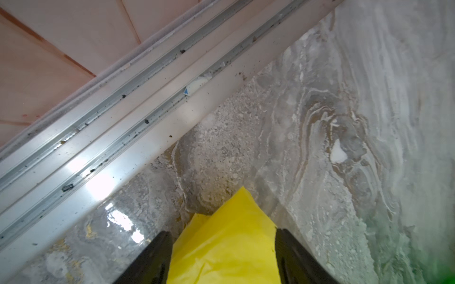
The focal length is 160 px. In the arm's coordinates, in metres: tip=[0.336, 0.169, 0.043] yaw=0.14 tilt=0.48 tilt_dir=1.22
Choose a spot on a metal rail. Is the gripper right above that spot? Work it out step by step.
Metal rail: pixel (123, 122)
Spot straight below the gripper: (214, 209)
Error right in the image ≈ -0.071 m
Error up in the image ≈ 0.064 m
Image right, in the arm's axes = (cos(yaw), sin(yaw)) = (cos(0.14), sin(0.14)) = (0.990, 0.140)
Image up, in the arm's axes = (-sin(yaw), cos(yaw)) = (-0.140, 0.990)
Move = error right * image right + error up * image up = -0.071 * (0.990, 0.140) + 0.064 * (-0.140, 0.990) = (-0.079, 0.053) m
Target = tip + move = (0.336, 0.169) + (-0.079, 0.053) = (0.257, 0.222) m
Distance to move = sqrt((-0.079)^2 + 0.053^2) = 0.095 m
Lined up (within 0.02 m)? 0.095 >= 0.02, so no
